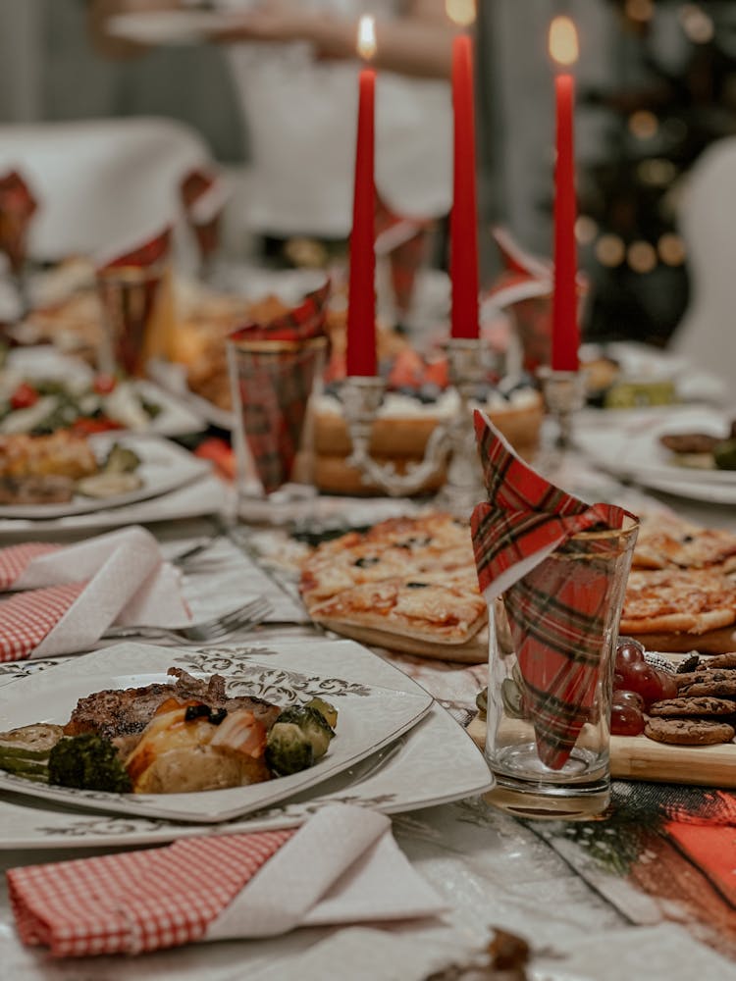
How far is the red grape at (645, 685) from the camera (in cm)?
148.9
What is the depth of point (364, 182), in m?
1.781
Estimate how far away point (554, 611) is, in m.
1.382
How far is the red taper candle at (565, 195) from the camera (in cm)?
184.0
